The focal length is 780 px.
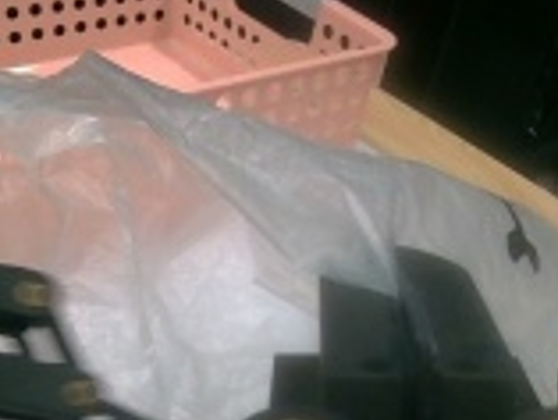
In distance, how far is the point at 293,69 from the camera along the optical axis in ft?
1.25

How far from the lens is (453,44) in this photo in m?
1.44

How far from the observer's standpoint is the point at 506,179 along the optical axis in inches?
20.50

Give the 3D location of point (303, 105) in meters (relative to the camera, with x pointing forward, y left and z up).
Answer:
(0.403, -0.014, 0.053)

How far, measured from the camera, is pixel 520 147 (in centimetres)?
170.0

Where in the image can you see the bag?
[197, 222]

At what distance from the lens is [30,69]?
517 mm

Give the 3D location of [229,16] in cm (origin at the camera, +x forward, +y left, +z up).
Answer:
(52.5, 3.1, 12.6)

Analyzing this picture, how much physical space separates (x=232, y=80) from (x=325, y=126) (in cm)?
8.2

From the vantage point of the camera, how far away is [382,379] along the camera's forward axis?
7.9cm

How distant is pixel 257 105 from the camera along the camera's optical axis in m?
0.38

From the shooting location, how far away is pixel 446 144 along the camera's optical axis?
54.6cm

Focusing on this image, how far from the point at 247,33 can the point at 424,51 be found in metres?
0.99
